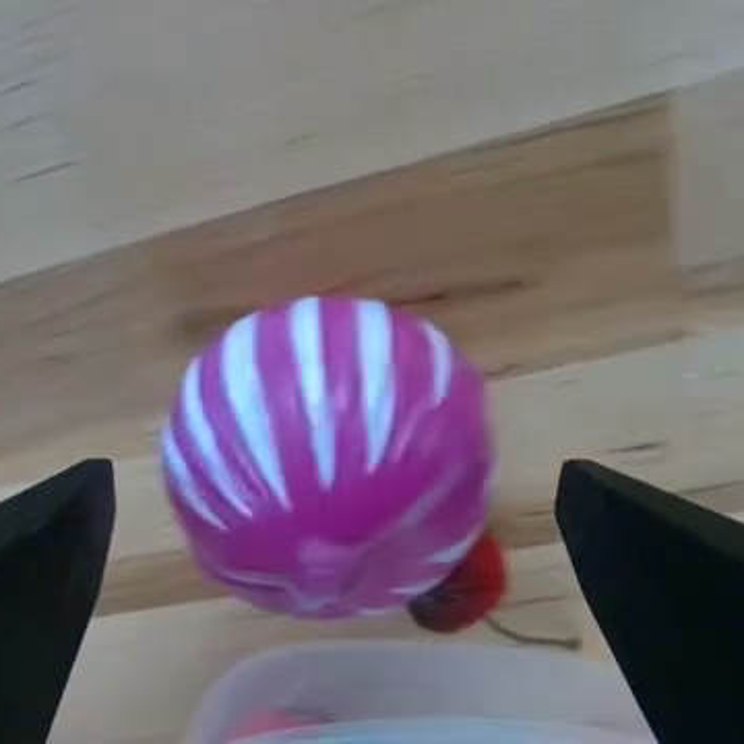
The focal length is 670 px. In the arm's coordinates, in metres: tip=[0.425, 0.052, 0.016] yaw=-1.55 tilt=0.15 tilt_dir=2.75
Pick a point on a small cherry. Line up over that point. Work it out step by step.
Small cherry: pixel (463, 590)
Going straight down, the gripper lands at: (352, 494)
Gap right in the image ≈ 0.023 m
Gap up in the image ≈ -0.029 m
Image right, in the arm's axes = (cos(yaw), sin(yaw)) = (cos(-1.55), sin(-1.55)) = (0.021, -1.000)
Image up, in the arm's axes = (-sin(yaw), cos(yaw)) = (1.000, 0.021)
Move = gap right × image right + gap up × image up = 0.023 × (0.021, -1.000) + (-0.029) × (1.000, 0.021) = (-0.029, -0.024) m
New position = tip + move = (0.425, 0.052) + (-0.029, -0.024) = (0.396, 0.028) m
Distance to move = √((-0.029)² + (-0.024)²) = 0.038 m
Lined up before moving (within 0.02 m)? 0.038 ≥ 0.02, so no
